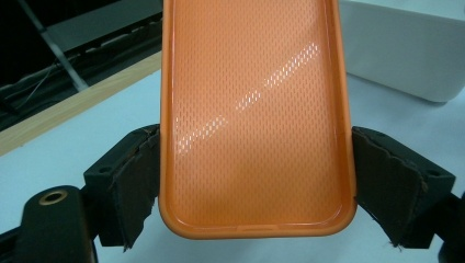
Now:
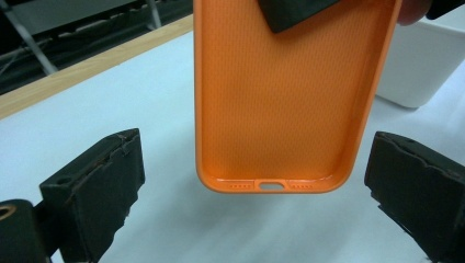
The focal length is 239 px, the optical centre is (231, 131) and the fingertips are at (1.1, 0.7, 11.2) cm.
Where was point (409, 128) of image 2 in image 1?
[436, 125]
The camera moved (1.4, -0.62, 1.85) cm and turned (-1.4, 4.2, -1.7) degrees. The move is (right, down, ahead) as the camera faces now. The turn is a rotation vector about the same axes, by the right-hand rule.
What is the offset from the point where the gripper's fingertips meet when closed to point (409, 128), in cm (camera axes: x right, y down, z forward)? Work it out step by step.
Match in image 1: (436, 125)
Lens distortion: small
Without the rotation = (436, 125) rotated by (1.4, -4.2, 1.7) degrees = (408, 125)
Parallax in y = 125 - 128 = -3 px, too small to triangulate
Estimated depth ≈ 25.2 cm
Right of the camera ≈ 19.0 cm
Down from the camera ≈ -0.3 cm
From the fingertips = (right, down, depth) - fingertips = (19.0, -0.3, 25.2) - (1.1, 0.7, 11.2) = (17.9, -1.0, 14.0) cm
Between the fingers? no
